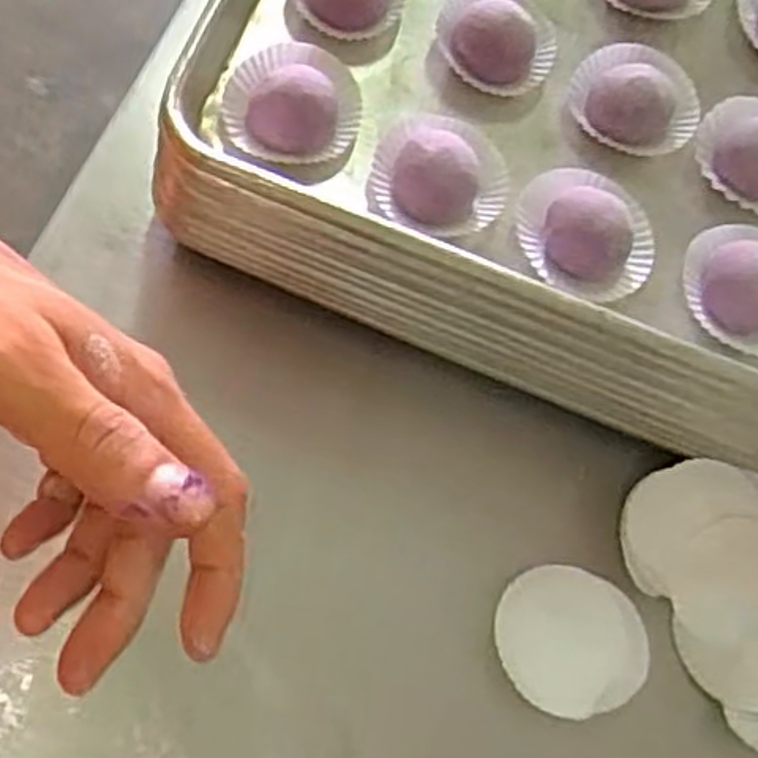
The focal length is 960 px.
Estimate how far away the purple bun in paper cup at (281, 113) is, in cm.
42.2
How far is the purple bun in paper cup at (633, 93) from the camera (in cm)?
44.1
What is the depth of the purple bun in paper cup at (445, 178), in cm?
41.7
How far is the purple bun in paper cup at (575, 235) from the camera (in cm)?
41.1
